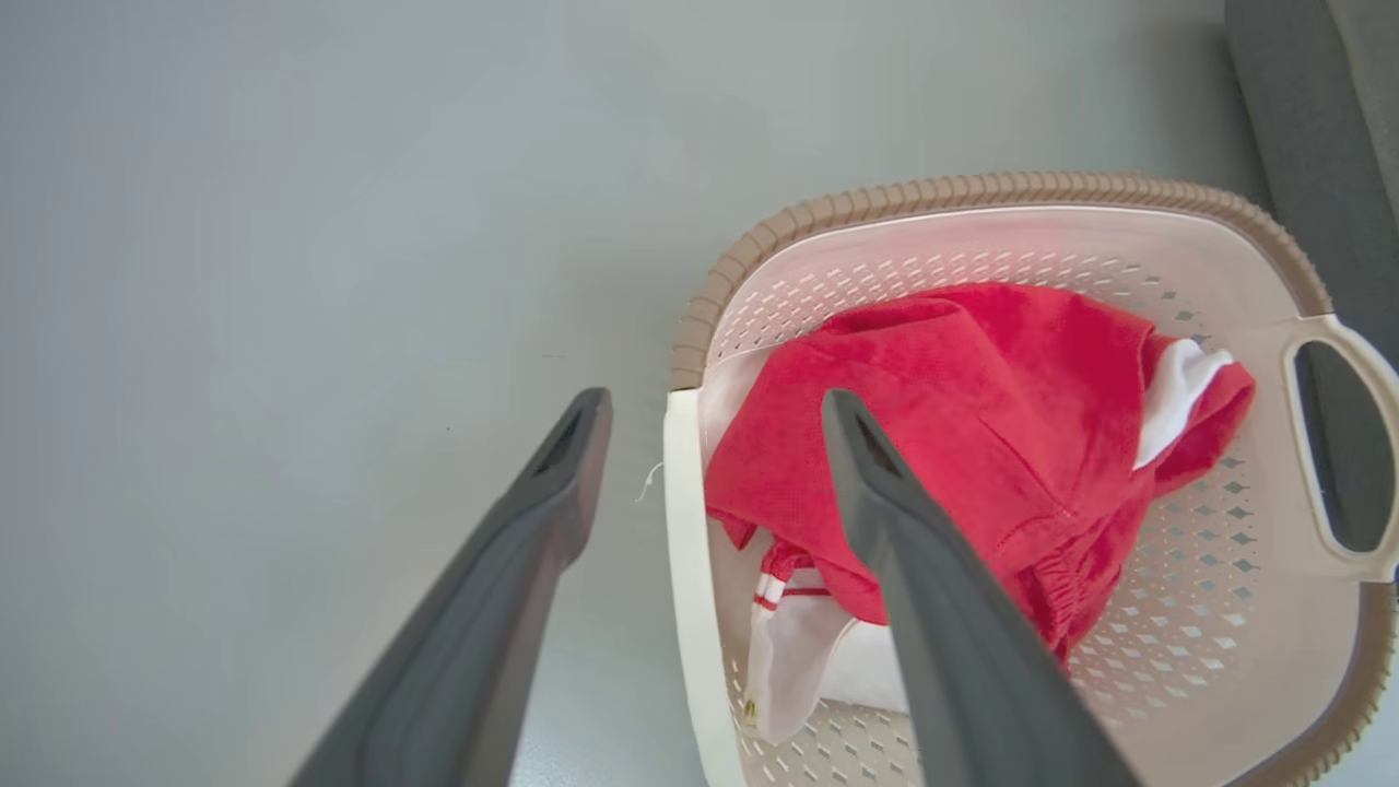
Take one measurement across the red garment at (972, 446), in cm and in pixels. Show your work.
Physical size ≈ 16.5 cm
Edge pixels: (793, 340), (1133, 541)
Apparent size = √((1133 - 793)² + (541 - 340)²) = 395 px
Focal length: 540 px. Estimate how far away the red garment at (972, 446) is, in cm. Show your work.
Depth = focal length × physical size / apparent size = 540 × 16.5 / 395 = 22.6 cm
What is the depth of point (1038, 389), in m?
0.223
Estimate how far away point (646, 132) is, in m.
0.325
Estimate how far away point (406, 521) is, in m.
0.268
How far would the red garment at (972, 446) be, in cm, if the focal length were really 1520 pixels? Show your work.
Depth = focal length × physical size / apparent size = 1520 × 16.5 / 395 = 63.5 cm
